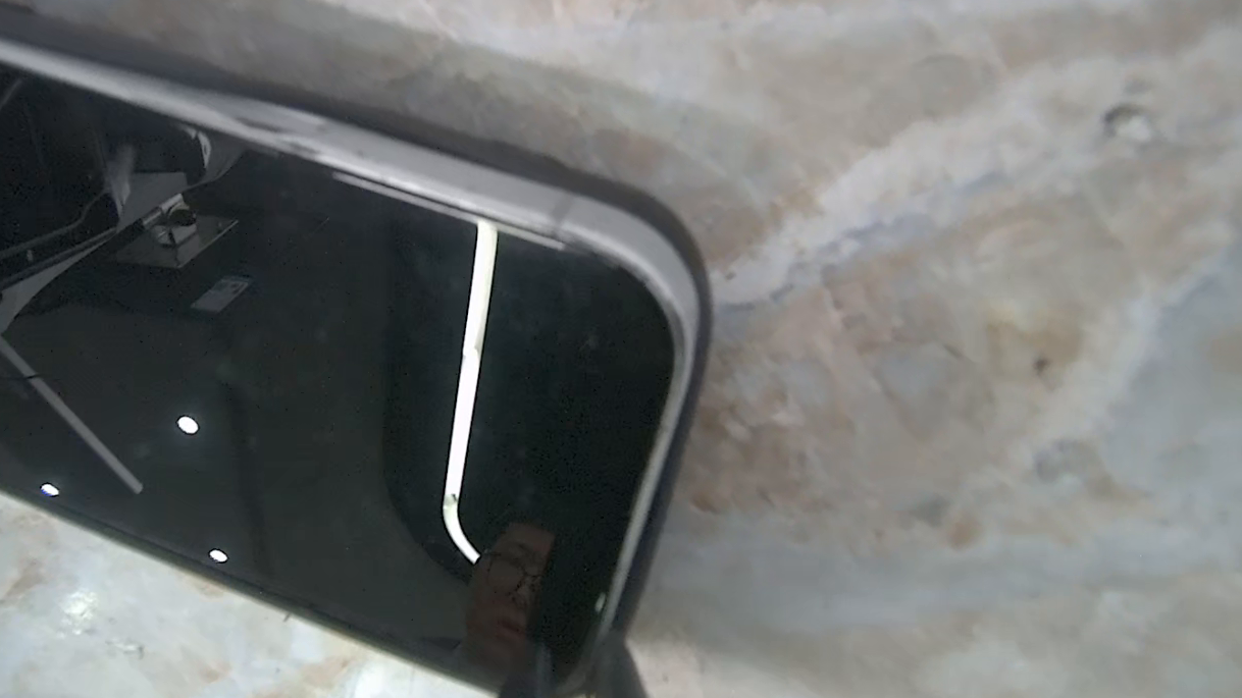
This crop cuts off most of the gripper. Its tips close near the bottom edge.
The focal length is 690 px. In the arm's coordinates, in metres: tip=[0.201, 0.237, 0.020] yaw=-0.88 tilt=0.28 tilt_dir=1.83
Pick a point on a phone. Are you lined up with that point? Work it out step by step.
Phone: at (293, 334)
Where the gripper would land: (582, 620)
Error right in the image ~ -0.036 m
Error up in the image ~ 0.045 m
Image right, in the arm's axes = (cos(yaw), sin(yaw)) = (cos(-0.88), sin(-0.88)) = (0.637, -0.771)
Image up, in the arm's axes = (-sin(yaw), cos(yaw)) = (0.771, 0.637)
Move = error right * image right + error up * image up = -0.036 * (0.637, -0.771) + 0.045 * (0.771, 0.637) = (0.012, 0.056) m
Target = tip + move = (0.201, 0.237) + (0.012, 0.056) = (0.213, 0.293) m
Length of the move = sqrt(0.012**2 + 0.056**2) = 0.057 m
Lined up (within 0.02 m)? 0.057 >= 0.02, so no
